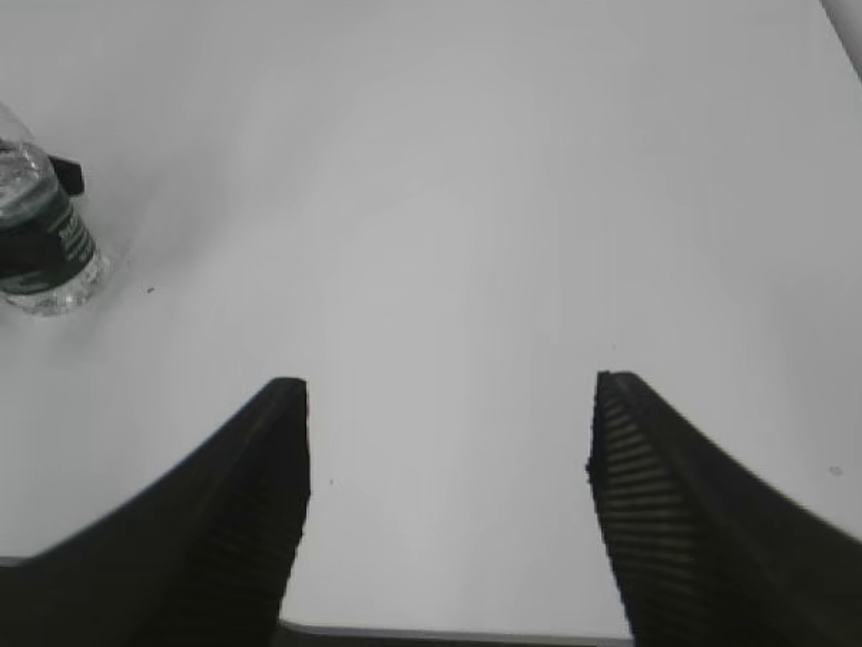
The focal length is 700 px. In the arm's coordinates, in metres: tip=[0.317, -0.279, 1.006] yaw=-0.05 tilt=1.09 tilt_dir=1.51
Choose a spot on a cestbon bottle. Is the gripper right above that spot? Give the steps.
Cestbon bottle: pixel (45, 242)
Going straight down, the gripper lands: below the image
Error right in the image ≈ -0.213 m
Error up in the image ≈ 0.201 m
Image right, in the arm's axes = (cos(yaw), sin(yaw)) = (cos(-0.05), sin(-0.05)) = (0.999, -0.050)
Image up, in the arm's axes = (-sin(yaw), cos(yaw)) = (0.050, 0.999)
Move = error right * image right + error up * image up = -0.213 * (0.999, -0.050) + 0.201 * (0.050, 0.999) = (-0.203, 0.211) m
Goal = tip + move = (0.317, -0.279) + (-0.203, 0.211) = (0.114, -0.068) m
Distance to move = sqrt((-0.203)^2 + 0.211^2) = 0.293 m
Lined up (within 0.02 m)? 0.293 >= 0.02, so no
